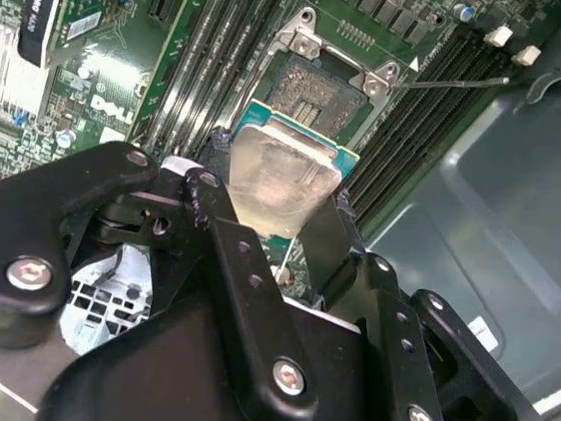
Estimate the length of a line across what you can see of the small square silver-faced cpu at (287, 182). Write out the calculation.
Physical span ≈ 4.0 cm
Opposite edges: (230, 152), (322, 201)
Apparent span = √((322 - 230)² + (201 - 152)²) = 104 px
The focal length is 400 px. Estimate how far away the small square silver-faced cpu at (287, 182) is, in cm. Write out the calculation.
Depth = focal length · physical span / apparent span = 400 · 4.0 / 104 = 15.4 cm
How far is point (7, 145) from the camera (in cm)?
24.5
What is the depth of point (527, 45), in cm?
19.7
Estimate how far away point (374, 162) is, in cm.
24.8
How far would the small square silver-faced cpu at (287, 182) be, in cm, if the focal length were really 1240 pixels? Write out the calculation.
Depth = focal length · physical span / apparent span = 1240 · 4.0 / 104 = 47.7 cm
